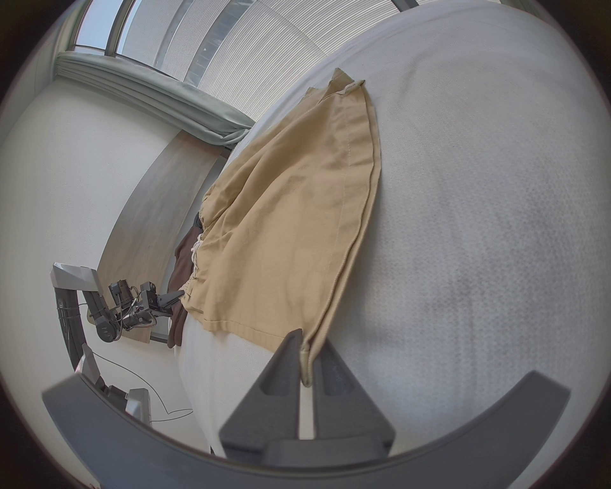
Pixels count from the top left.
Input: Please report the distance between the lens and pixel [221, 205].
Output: 28.2 cm
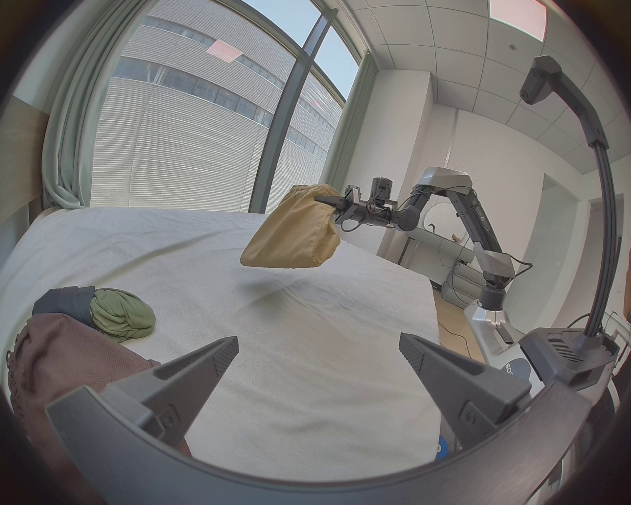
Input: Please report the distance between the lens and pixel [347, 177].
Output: 215.1 cm
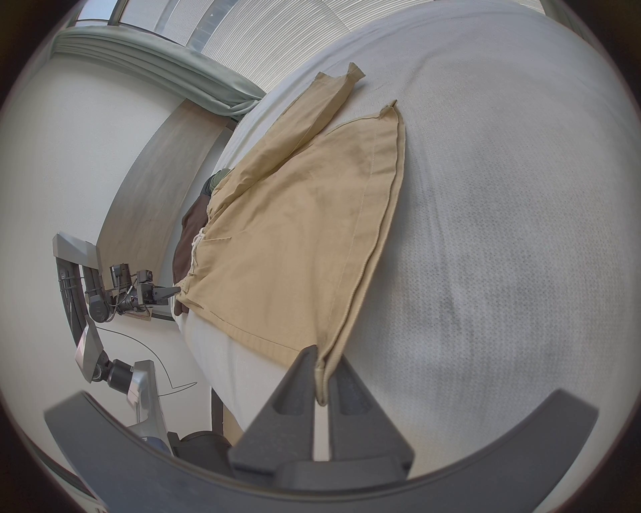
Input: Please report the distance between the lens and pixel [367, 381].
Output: 9.1 cm
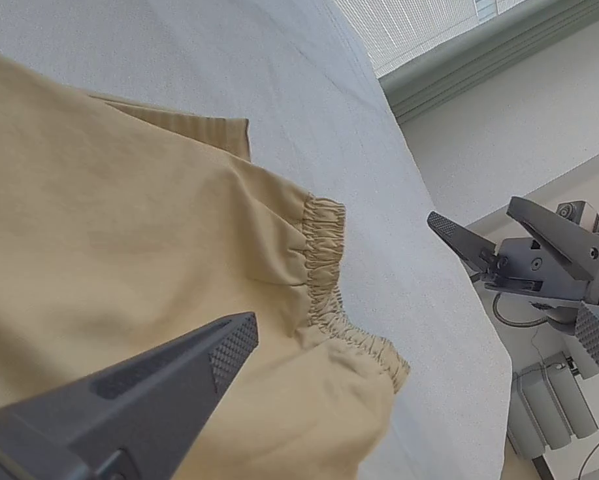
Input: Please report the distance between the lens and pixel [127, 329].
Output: 13.8 cm
